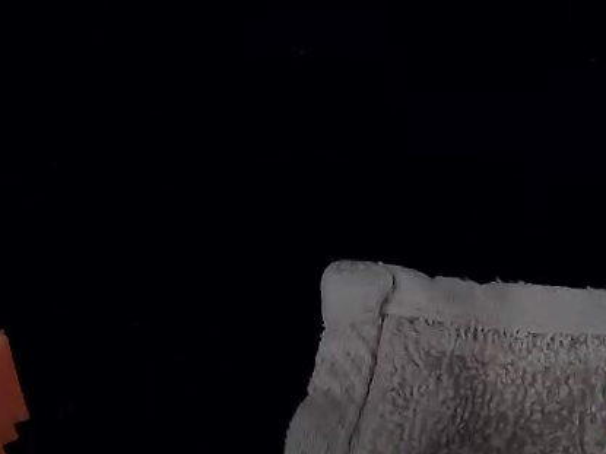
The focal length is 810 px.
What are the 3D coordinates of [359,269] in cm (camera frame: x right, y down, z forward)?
(1.1, 0.8, 14.9)

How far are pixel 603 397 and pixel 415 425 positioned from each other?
0.117 ft

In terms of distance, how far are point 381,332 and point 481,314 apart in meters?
0.019

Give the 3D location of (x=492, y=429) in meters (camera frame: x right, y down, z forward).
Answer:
(0.034, 0.037, 0.139)

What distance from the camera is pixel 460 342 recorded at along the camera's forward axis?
5.65 inches

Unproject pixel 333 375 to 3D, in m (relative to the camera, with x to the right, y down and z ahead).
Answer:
(0.006, 0.027, 0.146)

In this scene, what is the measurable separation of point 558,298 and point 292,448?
56mm

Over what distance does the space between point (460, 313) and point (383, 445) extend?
2.8 cm

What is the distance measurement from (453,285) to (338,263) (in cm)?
2.2

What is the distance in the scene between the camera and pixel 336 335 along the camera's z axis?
0.148 meters

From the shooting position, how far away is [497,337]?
143 mm

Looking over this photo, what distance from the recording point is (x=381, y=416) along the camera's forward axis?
14.1cm

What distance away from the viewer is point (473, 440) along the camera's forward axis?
0.455ft

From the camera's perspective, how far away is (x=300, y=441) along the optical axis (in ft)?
0.466

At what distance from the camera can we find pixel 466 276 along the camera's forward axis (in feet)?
0.490

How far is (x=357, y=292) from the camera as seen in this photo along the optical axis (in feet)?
0.487

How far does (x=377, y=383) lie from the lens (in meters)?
0.143
